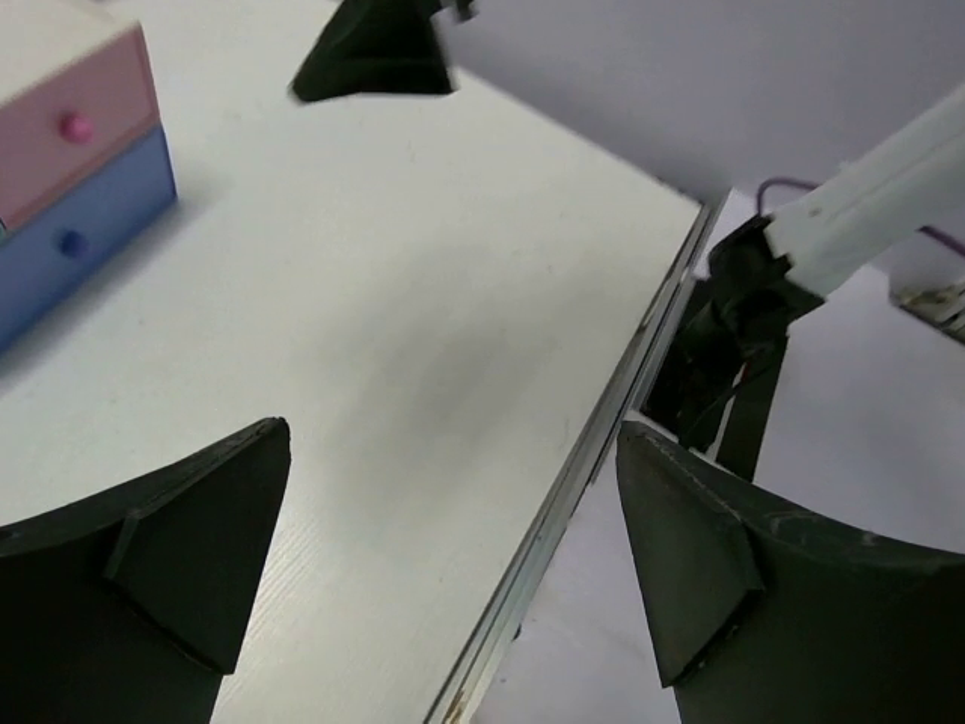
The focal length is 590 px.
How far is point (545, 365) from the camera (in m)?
0.536
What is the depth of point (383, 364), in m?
0.496
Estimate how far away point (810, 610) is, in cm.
6.3
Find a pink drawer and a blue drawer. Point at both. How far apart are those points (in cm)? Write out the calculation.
Pink drawer: pixel (85, 113), depth ≈ 40.0 cm
Blue drawer: pixel (71, 240), depth ≈ 44.0 cm
Gap across the image ≈ 8.6 cm
Depth gap = 44.0 - 40.0 = 4.0 cm
Total distance = √(gap across the image² + depth gap²) = √(8.6² + 4.0²) = 9.5 cm
